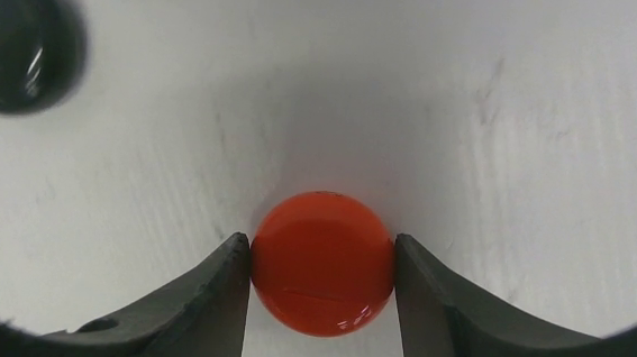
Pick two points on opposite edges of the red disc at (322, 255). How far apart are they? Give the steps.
Physical span ≈ 4.7 cm
Edge pixels: (322, 192), (322, 336)
Span in the image = 336 − 192 = 144 px
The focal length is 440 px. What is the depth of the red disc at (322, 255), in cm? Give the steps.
Depth = focal length × physical span / span in the image = 440 × 4.7 / 144 = 14.4 cm
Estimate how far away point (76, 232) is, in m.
0.169
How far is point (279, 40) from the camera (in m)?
0.142
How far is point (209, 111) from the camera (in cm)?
15.1
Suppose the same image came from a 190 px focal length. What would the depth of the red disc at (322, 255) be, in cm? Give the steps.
Depth = focal length × physical span / span in the image = 190 × 4.7 / 144 = 6.2 cm
